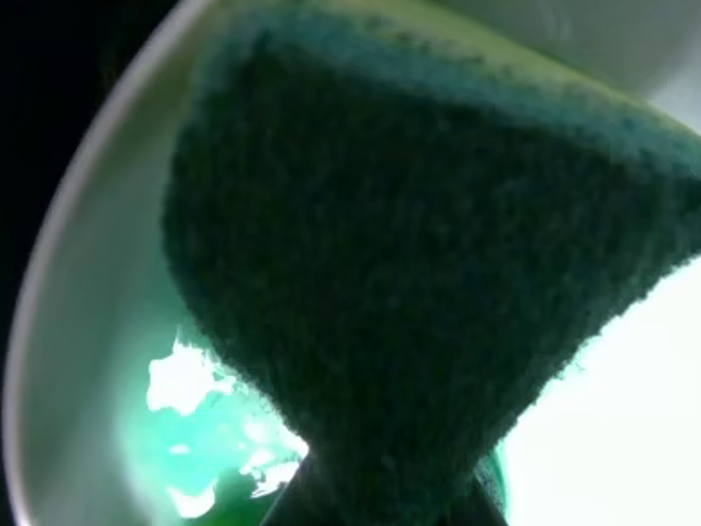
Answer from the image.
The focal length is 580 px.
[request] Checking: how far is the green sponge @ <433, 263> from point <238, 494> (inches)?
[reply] about 2.7 inches
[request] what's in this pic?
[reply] A blurry close-up of a dark green, fuzzy sponge-like object with a lighter yellowish edge, in front of a pale curved rim with bright green glare below.
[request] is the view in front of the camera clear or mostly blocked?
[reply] It's mostly blocked by something dark right up close.
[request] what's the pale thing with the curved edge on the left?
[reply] It looks like the rim of a round dish or bowl, though it's too blurry to be sure.
